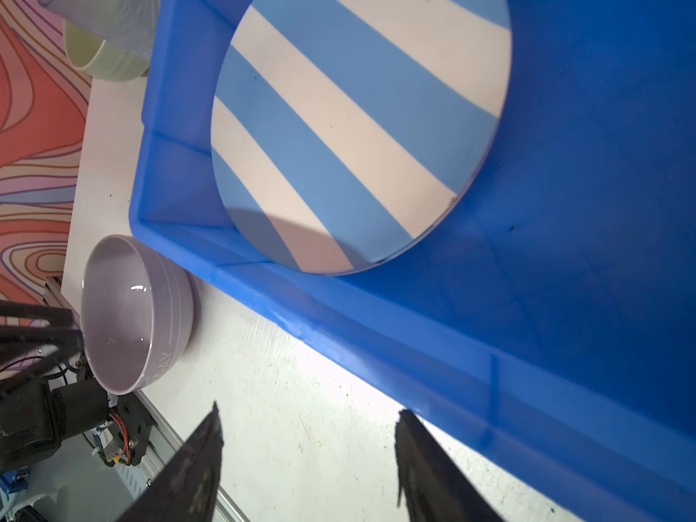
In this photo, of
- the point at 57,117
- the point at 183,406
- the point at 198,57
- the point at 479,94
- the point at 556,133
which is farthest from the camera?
the point at 57,117

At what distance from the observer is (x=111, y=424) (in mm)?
367

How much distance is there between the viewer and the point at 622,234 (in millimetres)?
169

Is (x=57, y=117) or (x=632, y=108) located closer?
(x=632, y=108)

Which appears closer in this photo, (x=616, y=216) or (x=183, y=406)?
(x=616, y=216)

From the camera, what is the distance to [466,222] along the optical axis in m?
0.197

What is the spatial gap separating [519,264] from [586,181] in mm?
51

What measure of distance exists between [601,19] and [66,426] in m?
0.588

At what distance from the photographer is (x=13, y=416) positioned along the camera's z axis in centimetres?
26.7

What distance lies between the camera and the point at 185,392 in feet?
1.052

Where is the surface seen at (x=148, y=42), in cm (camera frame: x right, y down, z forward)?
(-17.2, -17.6, 22.9)

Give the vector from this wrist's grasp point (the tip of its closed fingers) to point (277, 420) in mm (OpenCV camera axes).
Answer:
(-53, 88, 170)

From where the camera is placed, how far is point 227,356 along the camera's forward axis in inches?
11.52

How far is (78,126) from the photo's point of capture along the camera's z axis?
0.480 m

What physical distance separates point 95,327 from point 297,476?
285 mm

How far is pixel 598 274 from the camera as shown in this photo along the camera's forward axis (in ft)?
0.564

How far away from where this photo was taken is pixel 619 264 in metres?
0.169

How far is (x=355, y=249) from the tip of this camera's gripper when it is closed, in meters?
0.105

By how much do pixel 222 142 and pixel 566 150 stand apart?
0.226 meters

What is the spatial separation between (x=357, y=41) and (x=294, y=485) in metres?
0.326

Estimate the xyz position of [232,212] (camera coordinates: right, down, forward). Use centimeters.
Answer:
(-9.2, -3.6, 21.8)

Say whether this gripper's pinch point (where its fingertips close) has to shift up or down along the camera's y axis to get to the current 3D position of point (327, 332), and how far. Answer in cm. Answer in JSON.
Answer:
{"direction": "up", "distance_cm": 1.9}

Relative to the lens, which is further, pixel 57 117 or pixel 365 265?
pixel 57 117

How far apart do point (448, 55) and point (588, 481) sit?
6.88 inches

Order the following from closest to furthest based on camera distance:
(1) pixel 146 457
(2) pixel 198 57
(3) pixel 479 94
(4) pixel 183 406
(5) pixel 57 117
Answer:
(3) pixel 479 94, (2) pixel 198 57, (4) pixel 183 406, (1) pixel 146 457, (5) pixel 57 117

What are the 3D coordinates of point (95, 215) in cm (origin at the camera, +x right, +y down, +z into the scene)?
(-40.5, -6.9, 41.8)

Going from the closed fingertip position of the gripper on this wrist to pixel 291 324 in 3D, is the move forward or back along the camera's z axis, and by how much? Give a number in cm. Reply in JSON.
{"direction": "forward", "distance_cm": 4.6}
